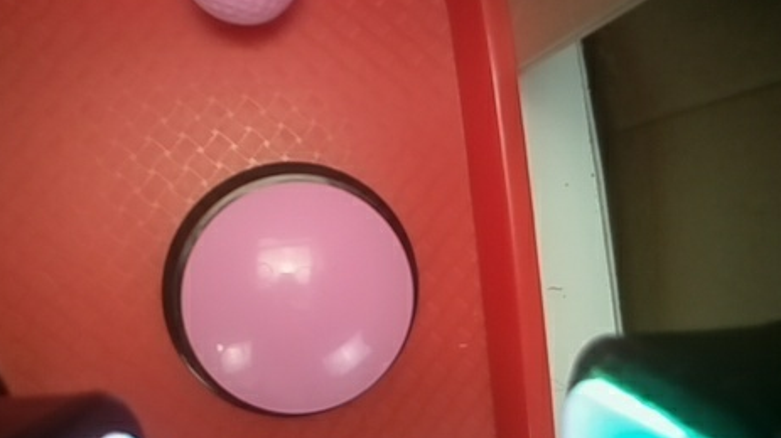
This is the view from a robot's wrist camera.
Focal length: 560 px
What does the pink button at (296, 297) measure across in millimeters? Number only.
81
